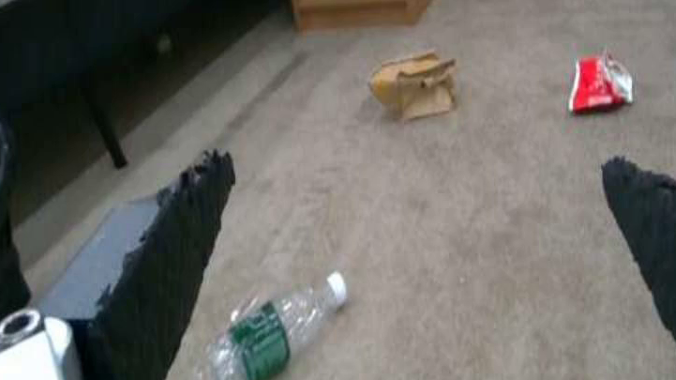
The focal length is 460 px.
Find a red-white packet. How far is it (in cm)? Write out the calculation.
Position in the image: (602, 84)
Edges: (573, 84), (631, 77)
Apparent span = sqrt((631 - 573)^2 + (84 - 77)^2) = 58 px
True span ≈ 10.6 cm
Depth = focal length * true span / apparent span = 460 * 10.6 / 58 = 84.1 cm
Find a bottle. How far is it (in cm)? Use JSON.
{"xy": [255, 350], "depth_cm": 52.7}
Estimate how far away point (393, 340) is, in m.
0.57
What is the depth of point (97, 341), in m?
0.07
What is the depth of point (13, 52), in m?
0.82
